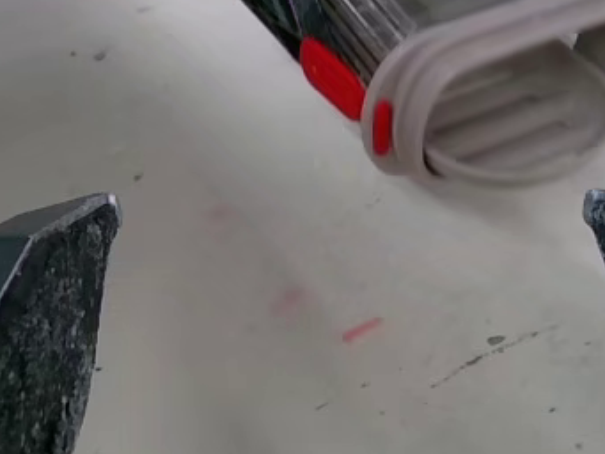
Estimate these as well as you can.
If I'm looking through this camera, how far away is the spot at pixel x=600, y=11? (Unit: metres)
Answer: It's about 0.164 m away.
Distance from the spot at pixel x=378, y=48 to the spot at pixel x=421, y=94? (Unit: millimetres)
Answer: The distance is about 21 mm.
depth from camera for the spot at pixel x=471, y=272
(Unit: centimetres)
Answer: 18.0 cm.
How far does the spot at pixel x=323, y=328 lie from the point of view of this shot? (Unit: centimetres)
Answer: I'd estimate 16.5 cm.
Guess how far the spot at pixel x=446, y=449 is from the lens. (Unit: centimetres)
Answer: Estimated at 14.3 cm.
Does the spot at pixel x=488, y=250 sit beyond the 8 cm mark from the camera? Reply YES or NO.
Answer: YES
